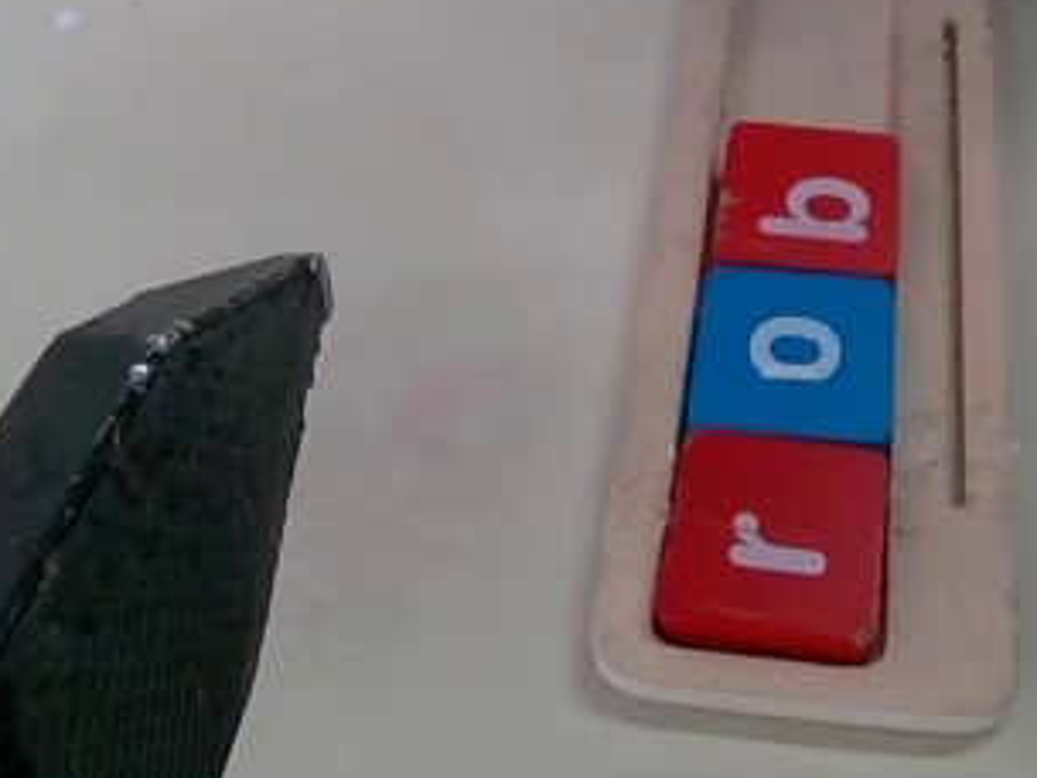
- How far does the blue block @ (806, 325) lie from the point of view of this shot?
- 213 mm.
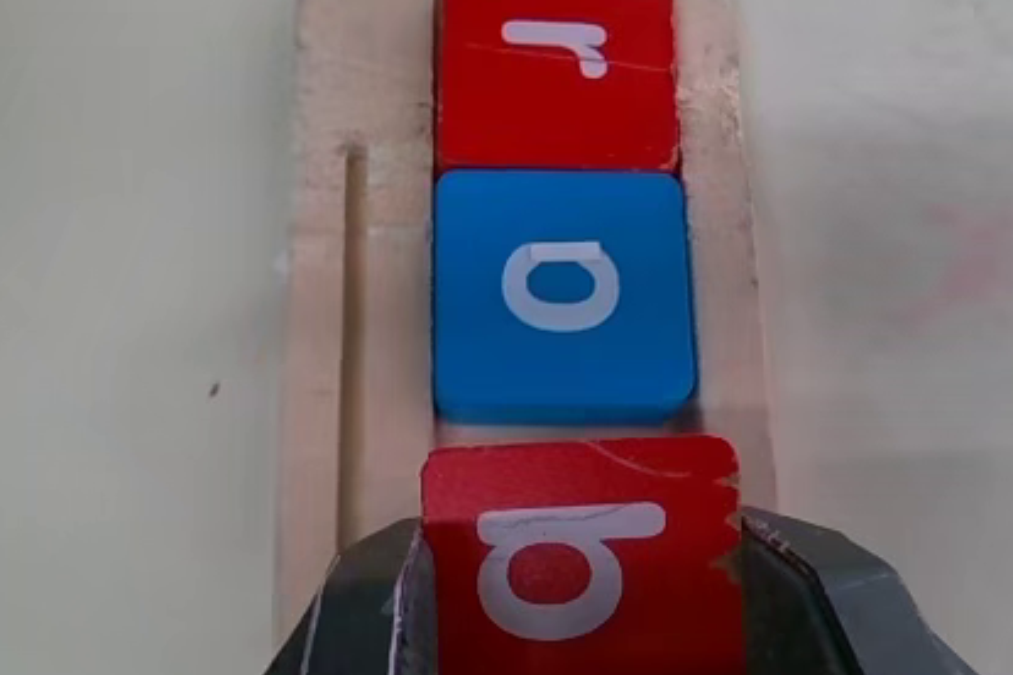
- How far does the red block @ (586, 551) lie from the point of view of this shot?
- 97 mm.
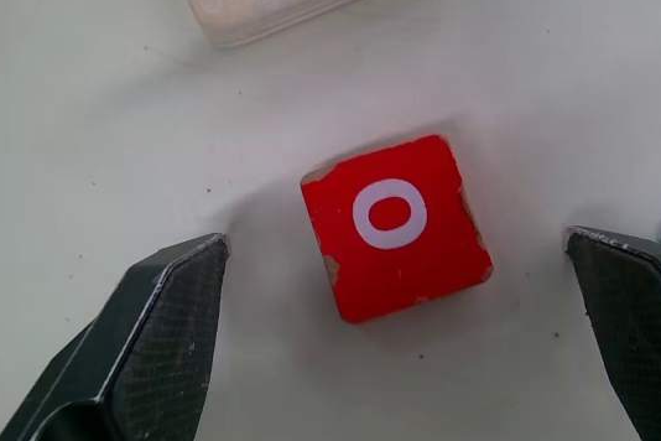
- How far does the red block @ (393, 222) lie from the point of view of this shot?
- 100 mm.
